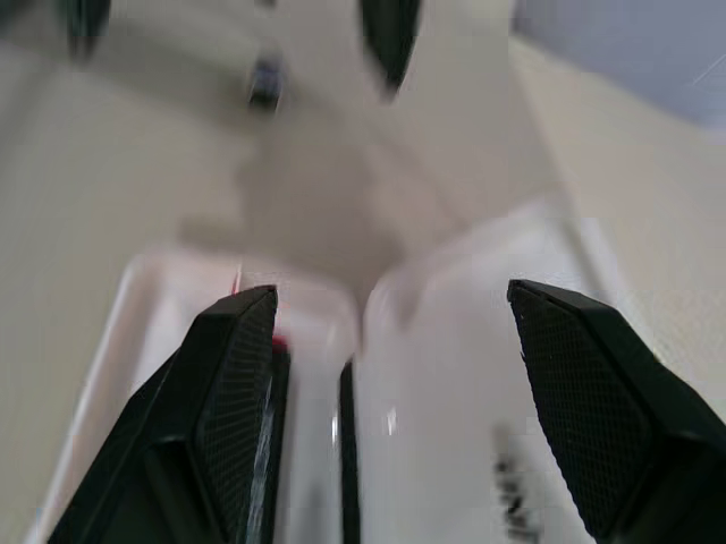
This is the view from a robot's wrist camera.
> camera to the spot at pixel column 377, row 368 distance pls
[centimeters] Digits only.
18.4
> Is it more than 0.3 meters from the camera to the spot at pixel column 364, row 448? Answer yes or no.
no
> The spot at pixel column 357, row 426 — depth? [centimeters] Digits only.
16.8
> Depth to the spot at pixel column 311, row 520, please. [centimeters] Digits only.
14.4
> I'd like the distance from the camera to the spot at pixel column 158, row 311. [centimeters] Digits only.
17.4
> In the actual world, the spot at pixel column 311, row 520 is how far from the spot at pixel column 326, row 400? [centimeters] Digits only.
4.2
